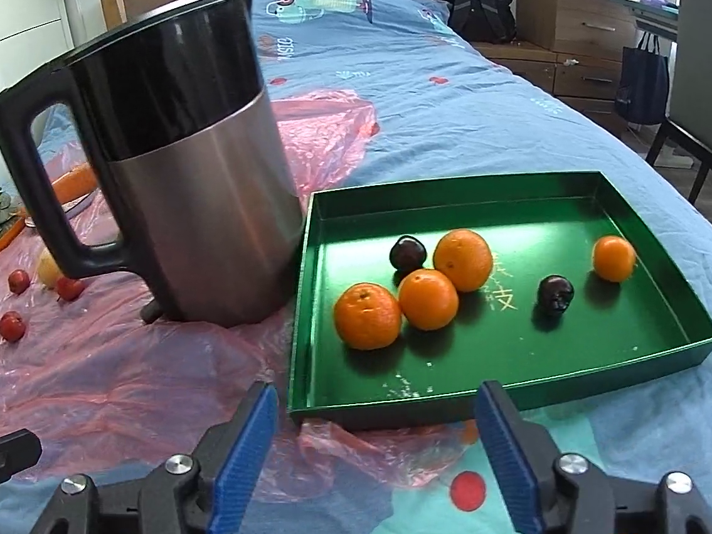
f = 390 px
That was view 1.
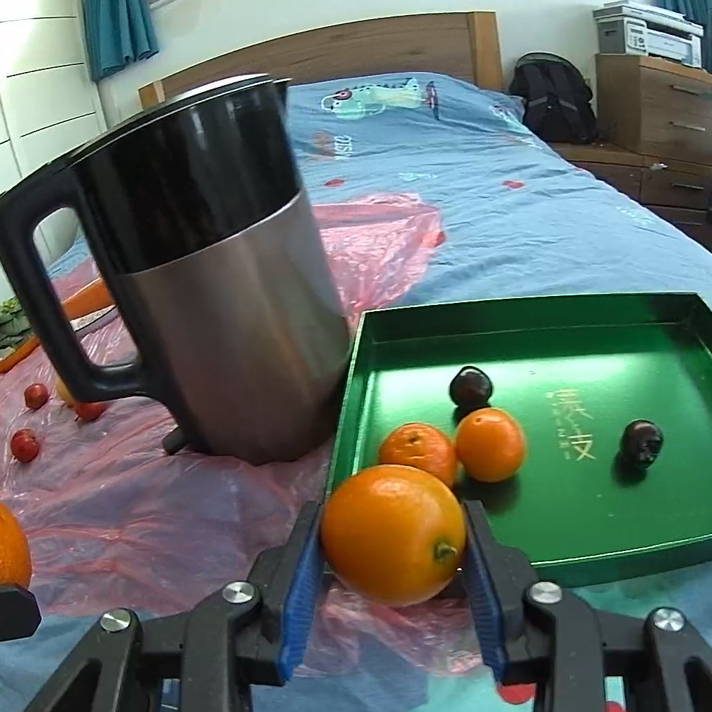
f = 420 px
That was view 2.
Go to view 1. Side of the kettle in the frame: left.
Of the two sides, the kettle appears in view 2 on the left.
